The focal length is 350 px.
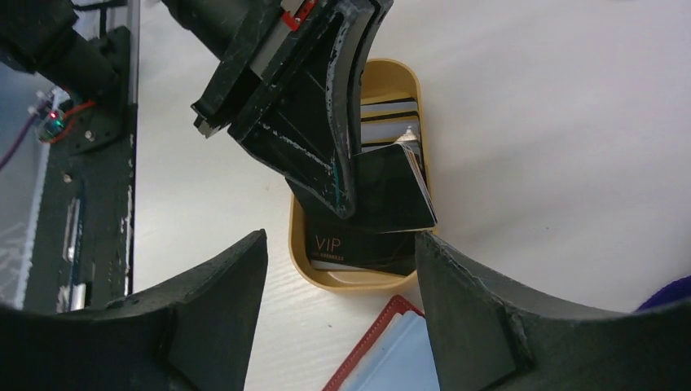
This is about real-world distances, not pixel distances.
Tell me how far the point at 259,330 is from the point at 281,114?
0.17 meters

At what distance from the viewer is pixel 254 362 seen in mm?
262

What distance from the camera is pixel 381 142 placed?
27.5 centimetres

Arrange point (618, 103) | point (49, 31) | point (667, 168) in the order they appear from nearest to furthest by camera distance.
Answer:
point (667, 168) → point (618, 103) → point (49, 31)

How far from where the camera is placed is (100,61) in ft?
1.35

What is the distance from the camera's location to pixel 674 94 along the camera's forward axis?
26.1cm

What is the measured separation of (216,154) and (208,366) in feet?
0.98

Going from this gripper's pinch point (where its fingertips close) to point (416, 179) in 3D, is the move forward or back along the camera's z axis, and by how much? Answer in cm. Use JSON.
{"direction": "forward", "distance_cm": 4.2}

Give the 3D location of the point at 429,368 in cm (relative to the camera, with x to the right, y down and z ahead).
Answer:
(5.6, 11.3, 23.0)

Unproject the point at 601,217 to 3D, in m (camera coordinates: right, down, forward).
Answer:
(0.178, 0.015, 0.240)

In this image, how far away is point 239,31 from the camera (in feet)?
0.47

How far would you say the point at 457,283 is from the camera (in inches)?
3.69

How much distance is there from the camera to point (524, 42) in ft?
1.03

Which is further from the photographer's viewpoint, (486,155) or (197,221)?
(197,221)

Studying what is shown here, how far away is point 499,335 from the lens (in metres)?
0.07

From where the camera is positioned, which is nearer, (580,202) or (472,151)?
(580,202)

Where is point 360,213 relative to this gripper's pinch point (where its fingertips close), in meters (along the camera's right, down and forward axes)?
(0.012, -0.007, 0.070)

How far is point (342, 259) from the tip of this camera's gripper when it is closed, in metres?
0.10

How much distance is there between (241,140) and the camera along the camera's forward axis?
0.631 feet

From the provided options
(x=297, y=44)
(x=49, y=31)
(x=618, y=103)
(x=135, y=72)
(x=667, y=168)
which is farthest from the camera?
(x=135, y=72)

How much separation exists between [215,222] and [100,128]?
0.681 ft

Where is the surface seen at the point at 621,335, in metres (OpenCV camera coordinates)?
(0.034, 0.017, 0.043)

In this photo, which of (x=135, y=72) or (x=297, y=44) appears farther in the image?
(x=135, y=72)

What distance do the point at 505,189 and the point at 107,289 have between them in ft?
1.17

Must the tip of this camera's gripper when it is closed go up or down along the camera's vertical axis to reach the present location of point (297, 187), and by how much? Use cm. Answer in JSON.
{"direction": "up", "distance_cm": 2.3}

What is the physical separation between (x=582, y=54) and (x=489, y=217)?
0.550 ft
